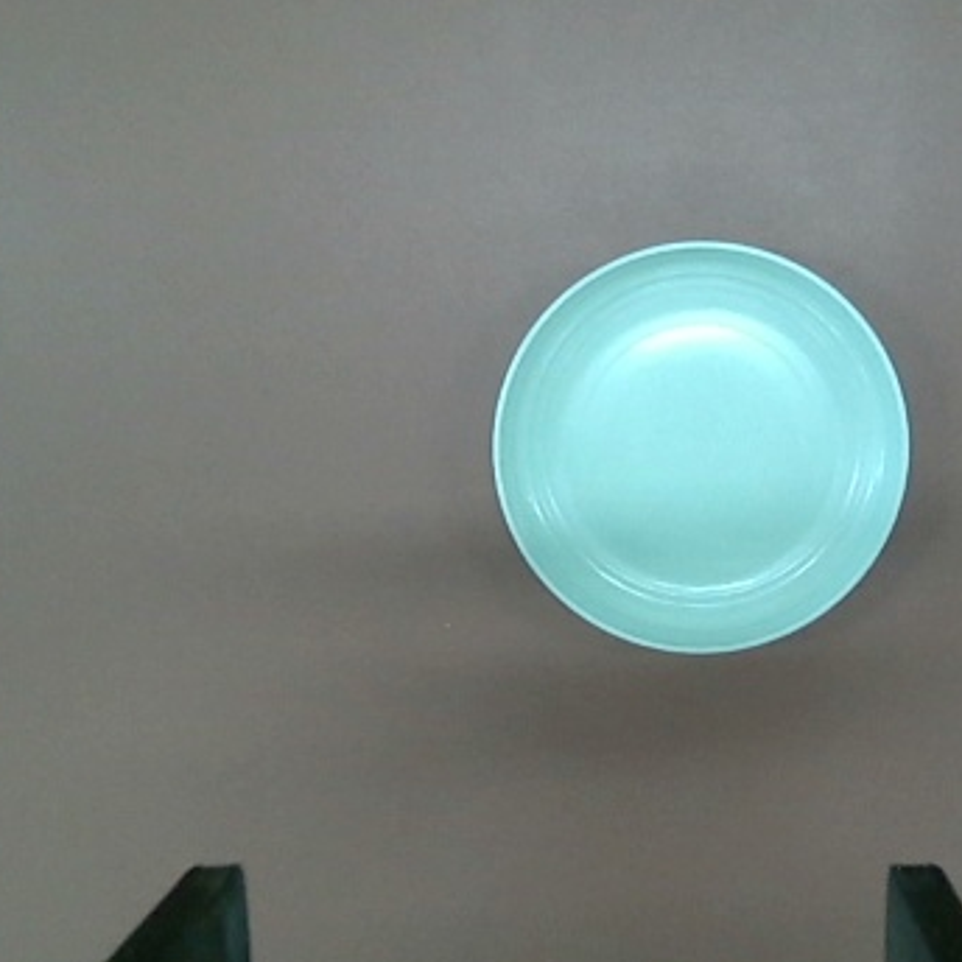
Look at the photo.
<question>Along the approach axis only, how far from the fingertips to the empty green plate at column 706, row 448 in millimetres? Return JSON.</question>
<answer>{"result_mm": 373}</answer>
<question>To center the gripper on the empty green plate, go left or right? Return JSON.</question>
<answer>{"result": "right"}</answer>
<question>Using the camera on the wrist, should the hand be nudged up or down to point right at the empty green plate? Return JSON.</question>
<answer>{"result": "up"}</answer>
